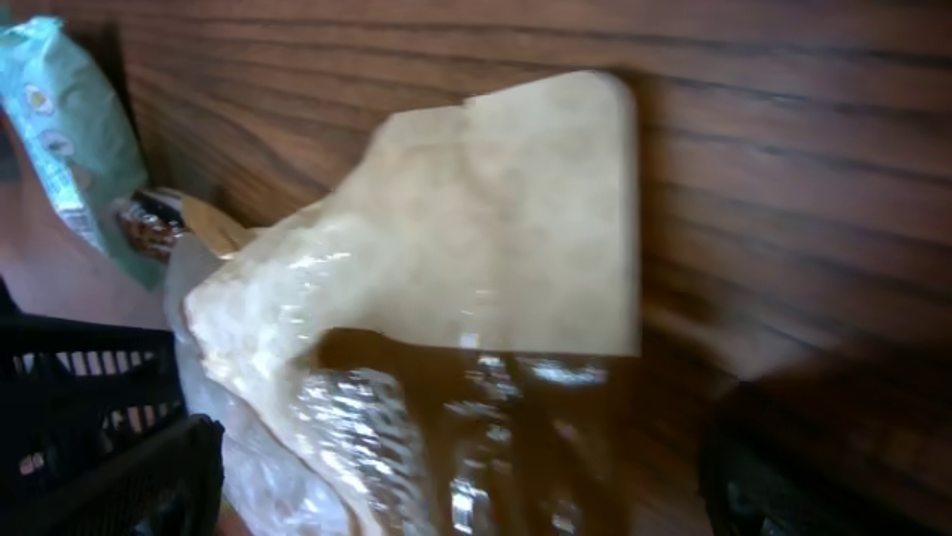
Q1. Would the hand remain short of the teal packet at (x=61, y=101) following a 2.3 in forward move along its axis? Answer in JSON.
A1. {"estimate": true}

Q2. Compute the x-y correction (end-effector frame, no approach) needed to point the gripper at the teal packet at (x=61, y=101). Give it in inches. No need to be exact. Answer in JSON. Positive means right and up.
A2. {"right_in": -7, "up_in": 2}

